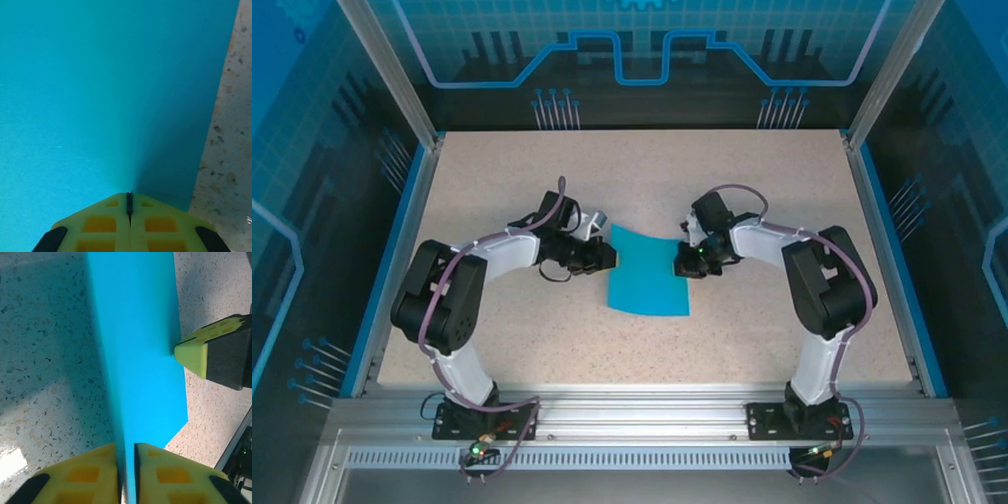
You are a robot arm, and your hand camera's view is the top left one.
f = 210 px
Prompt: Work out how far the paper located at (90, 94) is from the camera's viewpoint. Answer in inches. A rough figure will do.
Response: roughly 3 in

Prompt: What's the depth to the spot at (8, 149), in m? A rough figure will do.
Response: roughly 0.11 m

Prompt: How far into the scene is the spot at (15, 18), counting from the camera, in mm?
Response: roughly 90 mm

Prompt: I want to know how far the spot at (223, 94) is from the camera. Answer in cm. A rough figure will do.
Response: roughly 7 cm

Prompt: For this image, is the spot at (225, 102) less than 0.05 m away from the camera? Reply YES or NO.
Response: NO

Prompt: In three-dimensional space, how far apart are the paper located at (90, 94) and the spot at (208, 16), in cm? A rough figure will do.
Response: roughly 5 cm

